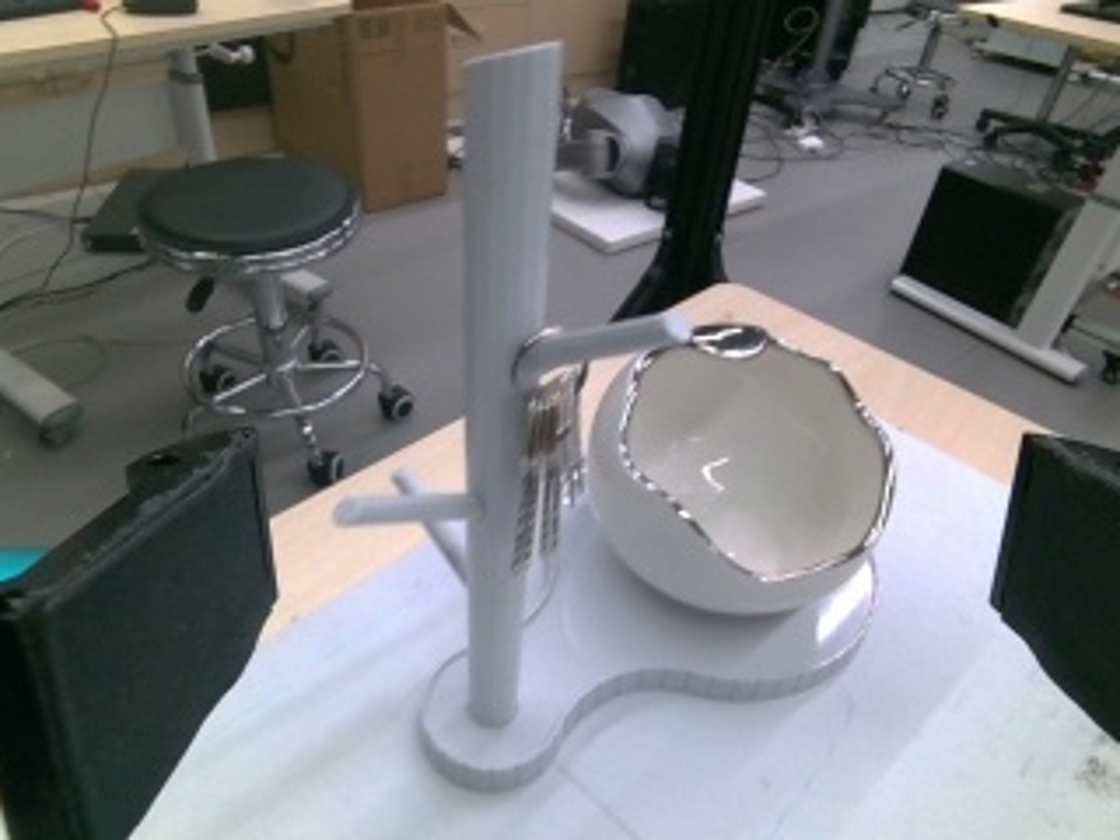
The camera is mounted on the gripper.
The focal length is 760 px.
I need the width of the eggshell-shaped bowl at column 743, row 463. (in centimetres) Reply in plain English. For the eggshell-shaped bowl at column 743, row 463, the width is 13.0 centimetres.
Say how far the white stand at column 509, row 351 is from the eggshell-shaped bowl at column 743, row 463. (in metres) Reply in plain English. The white stand at column 509, row 351 and the eggshell-shaped bowl at column 743, row 463 are 0.230 metres apart.
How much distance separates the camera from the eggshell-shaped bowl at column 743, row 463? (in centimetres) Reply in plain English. From the lens, the eggshell-shaped bowl at column 743, row 463 is about 38.7 centimetres away.
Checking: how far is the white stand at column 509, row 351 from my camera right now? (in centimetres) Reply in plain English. The white stand at column 509, row 351 has a depth from the camera of 18.7 centimetres.
